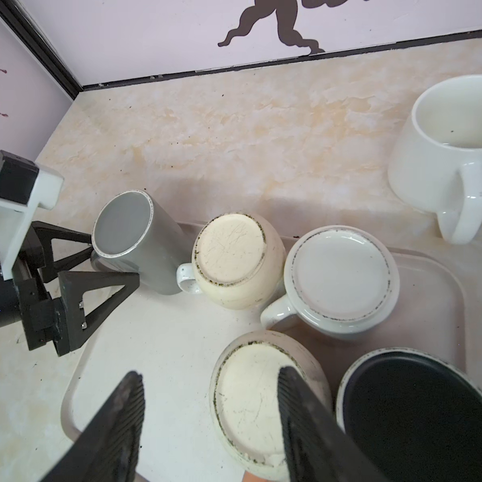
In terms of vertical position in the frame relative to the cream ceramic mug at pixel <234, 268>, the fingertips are further down.
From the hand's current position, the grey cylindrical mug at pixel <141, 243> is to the left.
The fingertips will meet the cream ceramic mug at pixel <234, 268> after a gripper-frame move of 2.4 cm to the right, 4.4 cm down and 12.9 cm forward.
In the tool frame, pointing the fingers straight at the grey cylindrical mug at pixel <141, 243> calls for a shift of 6.1 cm to the left and 3.9 cm down.
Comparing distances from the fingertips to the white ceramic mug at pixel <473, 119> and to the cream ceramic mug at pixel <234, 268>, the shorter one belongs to the cream ceramic mug.
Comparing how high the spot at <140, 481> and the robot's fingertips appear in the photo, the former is lower.
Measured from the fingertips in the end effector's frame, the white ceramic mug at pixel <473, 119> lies 26.0 cm to the right, 5.9 cm up and 21.3 cm forward.
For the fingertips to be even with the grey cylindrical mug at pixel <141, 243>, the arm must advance 16.2 cm.
